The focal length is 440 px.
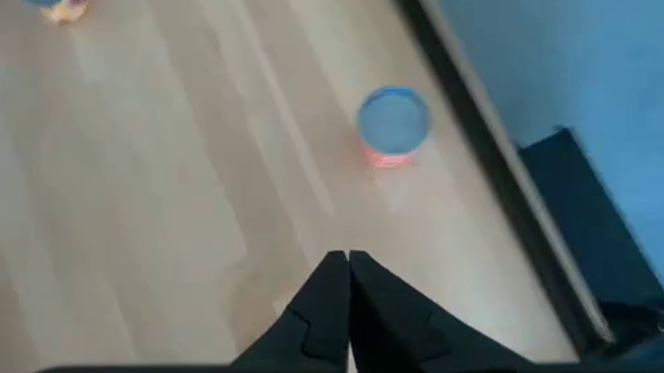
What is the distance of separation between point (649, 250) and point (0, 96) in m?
1.57

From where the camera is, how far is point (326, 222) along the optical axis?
1.406 ft

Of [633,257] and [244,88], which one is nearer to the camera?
[244,88]

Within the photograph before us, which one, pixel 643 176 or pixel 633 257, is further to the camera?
pixel 643 176

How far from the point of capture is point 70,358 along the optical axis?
0.40 meters

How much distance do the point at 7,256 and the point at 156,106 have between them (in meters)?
0.22

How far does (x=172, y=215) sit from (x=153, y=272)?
0.06 metres

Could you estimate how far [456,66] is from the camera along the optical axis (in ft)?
1.44

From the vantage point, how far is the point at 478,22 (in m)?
1.40

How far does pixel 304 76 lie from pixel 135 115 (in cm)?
18.2

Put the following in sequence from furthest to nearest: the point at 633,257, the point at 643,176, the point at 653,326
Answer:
1. the point at 643,176
2. the point at 633,257
3. the point at 653,326

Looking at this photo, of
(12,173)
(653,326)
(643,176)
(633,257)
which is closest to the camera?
(653,326)

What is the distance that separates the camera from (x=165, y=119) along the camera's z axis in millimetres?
444

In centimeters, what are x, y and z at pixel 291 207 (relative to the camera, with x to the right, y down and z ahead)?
(-4.1, 2.1, 43.1)

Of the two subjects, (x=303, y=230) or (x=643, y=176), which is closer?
(x=303, y=230)

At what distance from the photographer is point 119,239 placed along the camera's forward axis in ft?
1.39

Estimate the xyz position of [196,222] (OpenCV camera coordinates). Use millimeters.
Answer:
(-137, 36, 427)

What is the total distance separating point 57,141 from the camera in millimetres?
438

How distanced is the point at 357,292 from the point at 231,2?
45.6 cm

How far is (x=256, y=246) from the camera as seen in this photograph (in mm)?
424

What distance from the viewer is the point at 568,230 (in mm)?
768

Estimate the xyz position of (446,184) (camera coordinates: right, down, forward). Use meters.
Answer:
(0.111, -0.002, 0.436)

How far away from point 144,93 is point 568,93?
131.3cm
